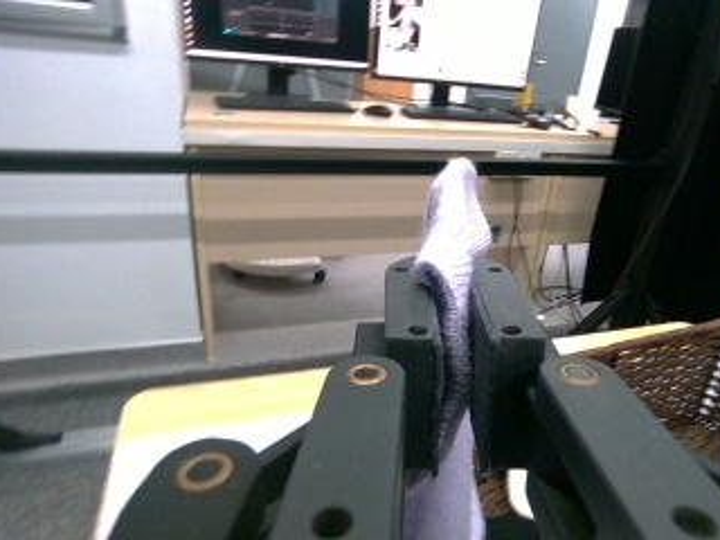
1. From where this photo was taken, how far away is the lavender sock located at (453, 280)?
Close to 9.6 cm.
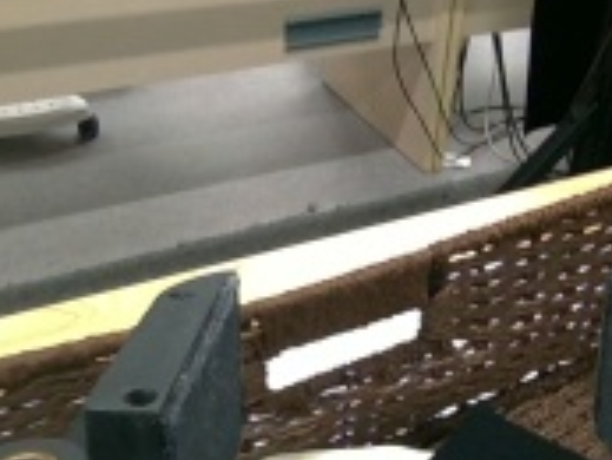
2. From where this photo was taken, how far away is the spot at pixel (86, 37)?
Close to 137.8 cm.
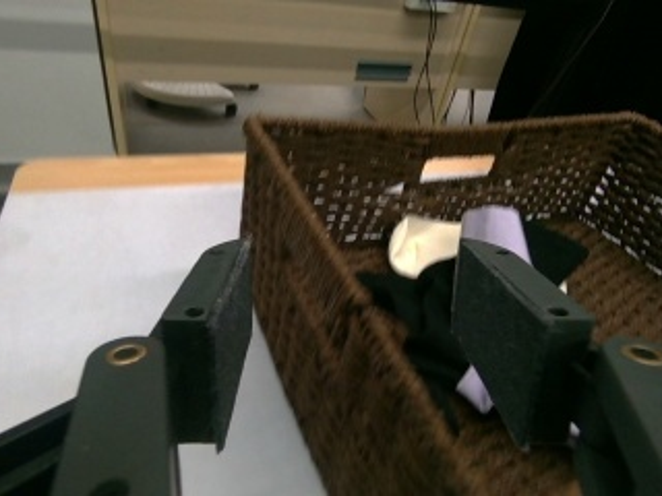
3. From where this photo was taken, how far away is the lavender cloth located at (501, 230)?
Close to 32.1 cm.
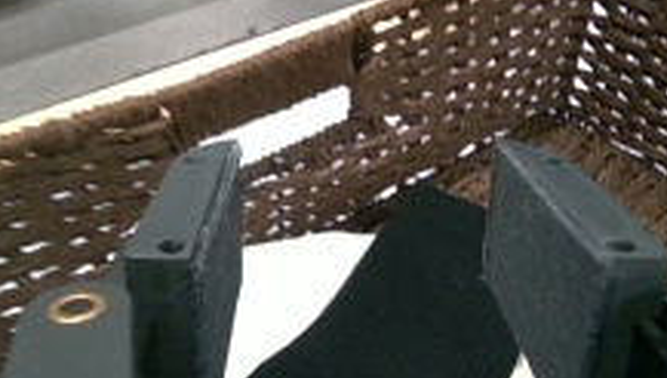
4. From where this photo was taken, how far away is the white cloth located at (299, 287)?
Close to 27.5 cm.
